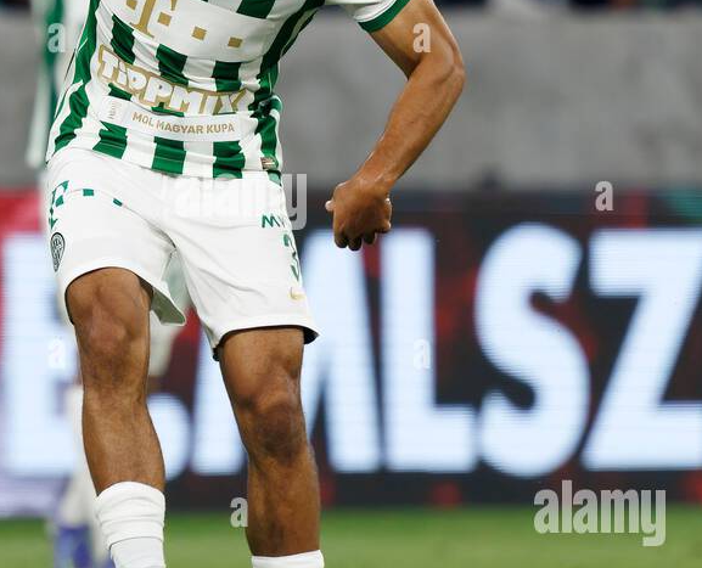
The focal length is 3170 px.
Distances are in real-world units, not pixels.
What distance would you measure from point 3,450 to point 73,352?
2.08 ft

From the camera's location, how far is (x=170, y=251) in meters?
8.07

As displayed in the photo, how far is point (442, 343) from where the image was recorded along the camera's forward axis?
15387 mm

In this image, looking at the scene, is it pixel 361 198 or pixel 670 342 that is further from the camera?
pixel 670 342

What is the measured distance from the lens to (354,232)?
7.84 metres

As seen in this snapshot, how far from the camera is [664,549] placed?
14.0 meters

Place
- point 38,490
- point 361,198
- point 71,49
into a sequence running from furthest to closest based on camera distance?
point 38,490 → point 71,49 → point 361,198

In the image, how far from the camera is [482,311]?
50.9 feet

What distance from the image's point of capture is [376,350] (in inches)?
601

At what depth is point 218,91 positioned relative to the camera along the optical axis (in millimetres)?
8129

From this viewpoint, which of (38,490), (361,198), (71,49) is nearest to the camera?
(361,198)

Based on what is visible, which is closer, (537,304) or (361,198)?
(361,198)

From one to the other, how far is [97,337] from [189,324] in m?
7.29

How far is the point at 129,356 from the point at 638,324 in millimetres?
8011

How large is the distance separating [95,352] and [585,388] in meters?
7.80

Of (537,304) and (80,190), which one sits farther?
(537,304)

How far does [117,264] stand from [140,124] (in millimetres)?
421

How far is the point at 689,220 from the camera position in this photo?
624 inches

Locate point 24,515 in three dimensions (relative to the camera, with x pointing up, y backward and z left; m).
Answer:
(-1.10, -15.04, 1.55)

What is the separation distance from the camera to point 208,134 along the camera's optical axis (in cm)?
811

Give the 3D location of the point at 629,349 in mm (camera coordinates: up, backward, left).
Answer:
(-321, -15545, -1361)

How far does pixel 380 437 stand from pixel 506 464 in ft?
2.07

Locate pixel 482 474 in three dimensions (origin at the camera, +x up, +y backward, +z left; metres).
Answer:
(-0.93, -15.41, -0.64)
